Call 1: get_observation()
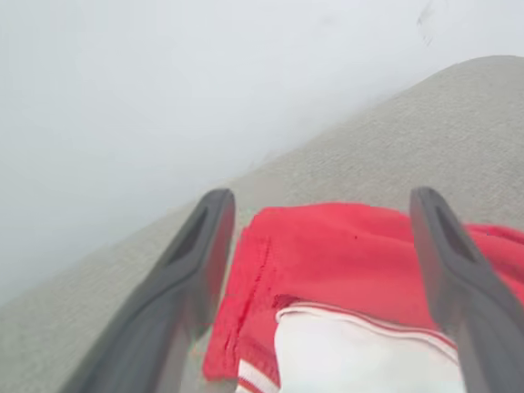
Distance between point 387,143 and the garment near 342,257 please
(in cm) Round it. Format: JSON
{"answer_cm": 23}

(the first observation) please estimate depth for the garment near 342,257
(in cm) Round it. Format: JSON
{"answer_cm": 25}

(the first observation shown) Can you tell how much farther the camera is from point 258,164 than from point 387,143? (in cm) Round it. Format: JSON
{"answer_cm": 18}

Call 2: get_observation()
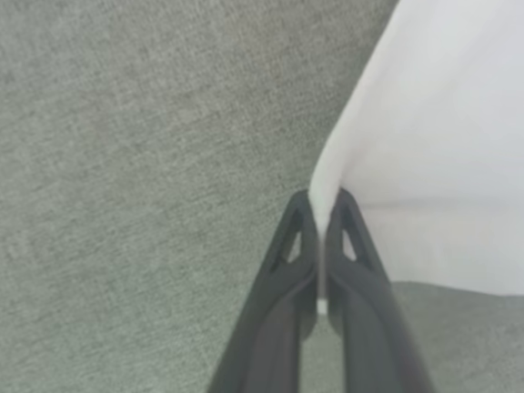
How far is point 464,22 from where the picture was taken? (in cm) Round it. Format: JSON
{"answer_cm": 11}

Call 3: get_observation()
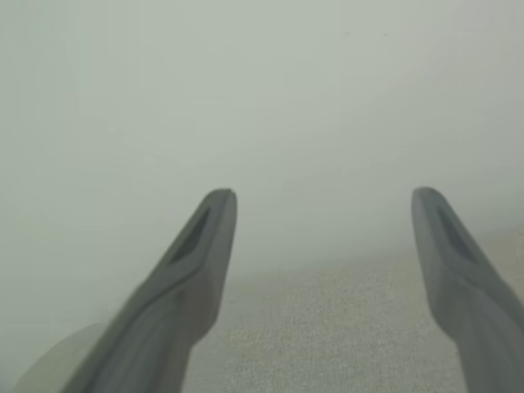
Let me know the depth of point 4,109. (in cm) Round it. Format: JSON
{"answer_cm": 57}

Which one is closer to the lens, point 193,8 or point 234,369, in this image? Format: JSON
{"answer": "point 234,369"}

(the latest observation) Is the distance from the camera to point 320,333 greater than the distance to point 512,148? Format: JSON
{"answer": false}

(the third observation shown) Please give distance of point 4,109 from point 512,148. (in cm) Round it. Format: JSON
{"answer_cm": 61}

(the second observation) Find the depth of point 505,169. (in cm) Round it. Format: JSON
{"answer_cm": 12}

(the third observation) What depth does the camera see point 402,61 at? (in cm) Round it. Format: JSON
{"answer_cm": 48}

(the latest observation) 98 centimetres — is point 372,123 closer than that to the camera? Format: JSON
{"answer": true}

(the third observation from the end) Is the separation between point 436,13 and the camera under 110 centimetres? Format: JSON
{"answer": true}

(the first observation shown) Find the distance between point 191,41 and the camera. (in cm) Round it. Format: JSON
{"answer_cm": 51}

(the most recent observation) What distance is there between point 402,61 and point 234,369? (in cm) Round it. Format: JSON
{"answer_cm": 35}

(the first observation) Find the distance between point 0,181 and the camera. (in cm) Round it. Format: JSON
{"answer_cm": 48}

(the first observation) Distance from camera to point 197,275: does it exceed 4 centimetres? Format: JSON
{"answer": true}

